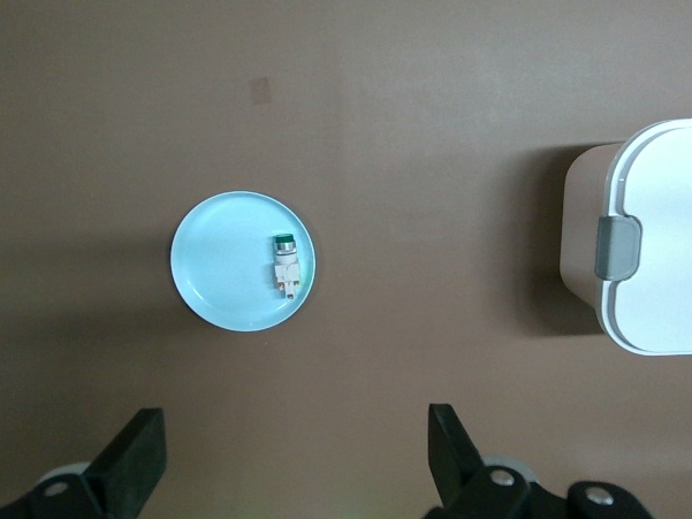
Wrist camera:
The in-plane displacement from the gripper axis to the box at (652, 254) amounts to 32.9cm right and 3.1cm up.
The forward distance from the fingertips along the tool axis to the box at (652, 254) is 27.5cm.
